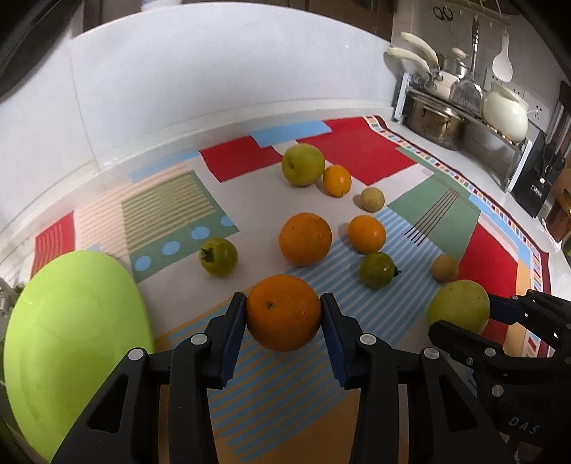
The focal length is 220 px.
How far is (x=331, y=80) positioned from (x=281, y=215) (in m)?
0.35

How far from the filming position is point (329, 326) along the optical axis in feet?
0.31

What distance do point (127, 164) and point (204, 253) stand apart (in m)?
0.21

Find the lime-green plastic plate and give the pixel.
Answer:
(71,321)

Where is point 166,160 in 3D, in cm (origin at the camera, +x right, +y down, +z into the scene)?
(-16.6, -11.8, 26.5)

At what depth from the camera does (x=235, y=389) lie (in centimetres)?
11.2

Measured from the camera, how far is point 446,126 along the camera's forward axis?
1.325ft

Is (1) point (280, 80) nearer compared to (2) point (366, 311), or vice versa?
(2) point (366, 311)

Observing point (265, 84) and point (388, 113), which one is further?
point (388, 113)

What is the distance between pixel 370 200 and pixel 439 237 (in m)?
0.10

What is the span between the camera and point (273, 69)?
27.8 cm

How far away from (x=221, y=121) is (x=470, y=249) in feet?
1.29

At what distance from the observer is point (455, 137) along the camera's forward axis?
0.42m

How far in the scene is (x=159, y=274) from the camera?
0.17 m

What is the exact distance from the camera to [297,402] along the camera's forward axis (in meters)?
0.11

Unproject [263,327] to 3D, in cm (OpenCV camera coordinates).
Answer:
(-0.9, 4.2, 10.2)

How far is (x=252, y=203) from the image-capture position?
22.9 cm

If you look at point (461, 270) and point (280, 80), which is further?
point (280, 80)
